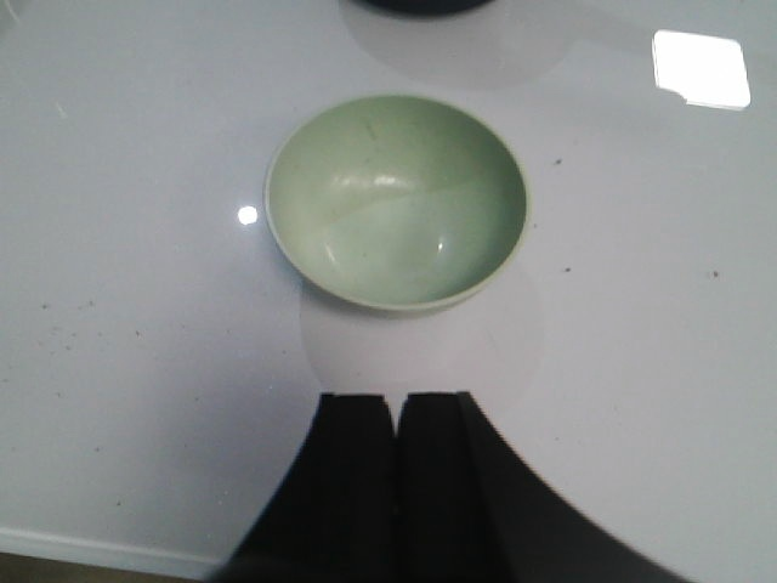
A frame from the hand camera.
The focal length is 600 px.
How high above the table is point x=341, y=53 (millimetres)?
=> Its height is 0 mm.
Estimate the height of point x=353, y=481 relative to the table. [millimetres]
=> Its height is 216 mm.
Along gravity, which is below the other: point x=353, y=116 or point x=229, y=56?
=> Point x=229, y=56 is lower.
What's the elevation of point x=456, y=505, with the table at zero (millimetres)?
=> It's 217 mm up.
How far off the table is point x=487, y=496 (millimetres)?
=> Its height is 219 mm.
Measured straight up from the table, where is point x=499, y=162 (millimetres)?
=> Its height is 46 mm.
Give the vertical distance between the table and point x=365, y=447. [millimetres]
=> Its height is 210 mm.
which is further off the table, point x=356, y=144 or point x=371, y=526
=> Point x=371, y=526 is higher.
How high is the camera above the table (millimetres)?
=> The camera is at 304 mm.
